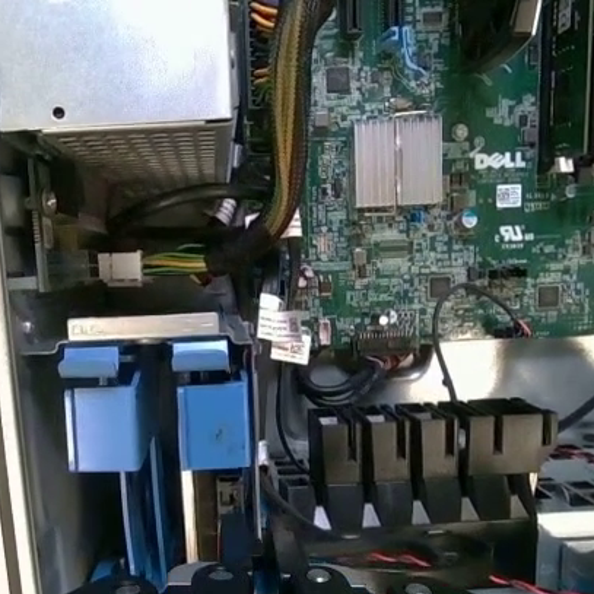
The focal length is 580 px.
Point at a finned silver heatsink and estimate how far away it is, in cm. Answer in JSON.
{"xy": [397, 152], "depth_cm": 28.7}
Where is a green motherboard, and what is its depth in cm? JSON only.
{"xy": [501, 205], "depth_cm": 29.7}
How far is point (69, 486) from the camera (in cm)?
20.4
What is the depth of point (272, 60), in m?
0.212
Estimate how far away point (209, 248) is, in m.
0.237
